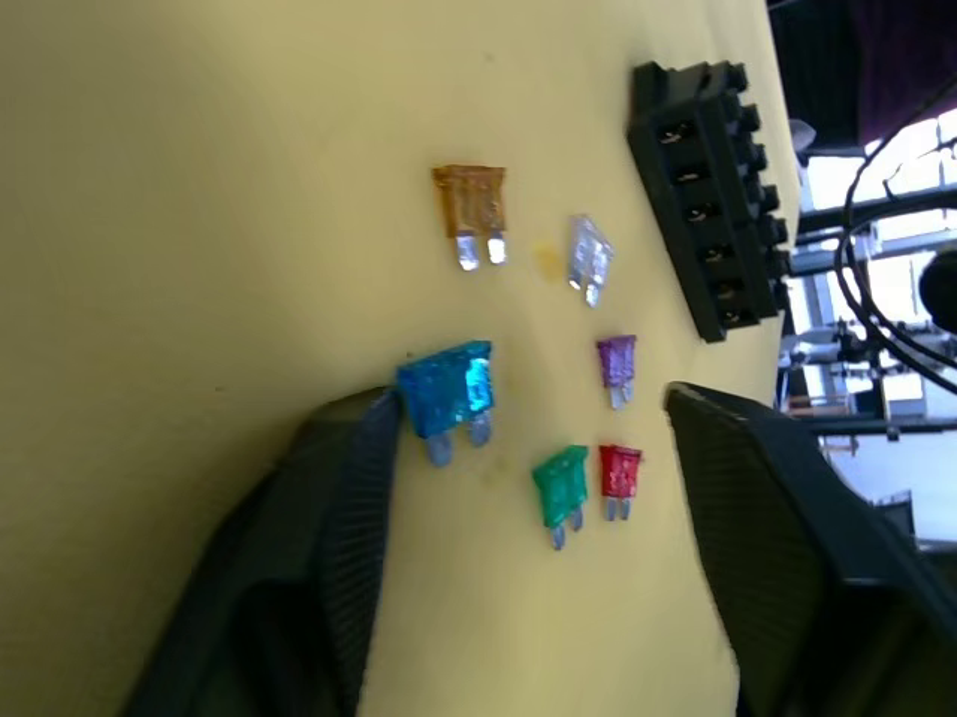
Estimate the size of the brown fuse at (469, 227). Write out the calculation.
Physical size ≈ 1.9 cm
Edge pixels: (468, 164), (471, 269)
Size in pixels = √((471 - 468)² + (269 - 164)²) = 105 px
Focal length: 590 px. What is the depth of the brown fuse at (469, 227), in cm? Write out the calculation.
Depth = focal length · physical size / size in pixels = 590 · 1.9 / 105 = 10.7 cm
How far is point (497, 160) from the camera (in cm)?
12.1
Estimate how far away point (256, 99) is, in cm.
7.7
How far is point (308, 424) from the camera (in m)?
0.077
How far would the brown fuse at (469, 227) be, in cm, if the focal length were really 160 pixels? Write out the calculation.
Depth = focal length · physical size / size in pixels = 160 · 1.9 / 105 = 2.9 cm
